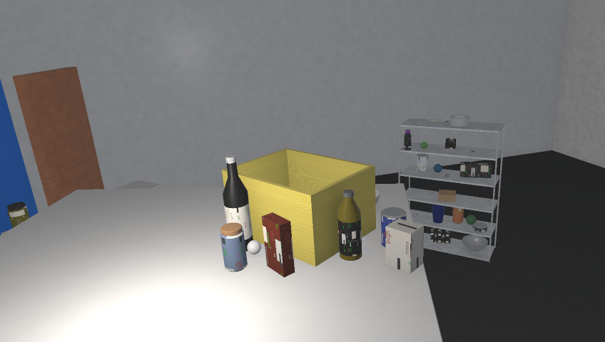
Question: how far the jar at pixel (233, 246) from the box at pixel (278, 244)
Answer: ~0.13 m

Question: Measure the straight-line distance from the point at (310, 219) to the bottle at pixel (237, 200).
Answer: ~0.24 m

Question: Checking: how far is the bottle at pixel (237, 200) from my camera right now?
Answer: ~1.31 m

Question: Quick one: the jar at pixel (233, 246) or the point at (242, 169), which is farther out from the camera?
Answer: the point at (242, 169)

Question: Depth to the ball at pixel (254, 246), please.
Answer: ~1.33 m

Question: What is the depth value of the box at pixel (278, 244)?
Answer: ~1.19 m

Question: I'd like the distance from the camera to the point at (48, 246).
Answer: ~1.51 m

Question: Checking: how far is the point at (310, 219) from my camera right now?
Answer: ~1.22 m

